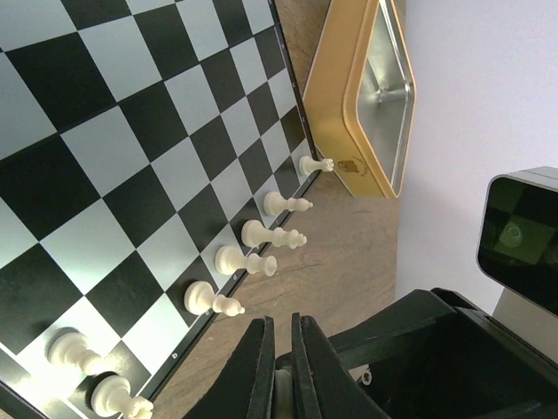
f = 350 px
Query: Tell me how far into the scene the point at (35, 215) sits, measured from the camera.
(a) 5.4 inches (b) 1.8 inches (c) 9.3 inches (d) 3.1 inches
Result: (a)
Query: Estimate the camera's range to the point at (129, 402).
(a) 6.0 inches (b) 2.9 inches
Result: (a)
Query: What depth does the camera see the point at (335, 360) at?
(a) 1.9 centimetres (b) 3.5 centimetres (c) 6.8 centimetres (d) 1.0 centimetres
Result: (c)
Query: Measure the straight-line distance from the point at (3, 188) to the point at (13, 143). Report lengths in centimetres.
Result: 1.8 centimetres
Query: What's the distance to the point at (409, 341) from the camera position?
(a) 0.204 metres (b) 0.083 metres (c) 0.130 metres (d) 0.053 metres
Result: (c)
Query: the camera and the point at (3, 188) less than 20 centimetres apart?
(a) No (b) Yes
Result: (b)
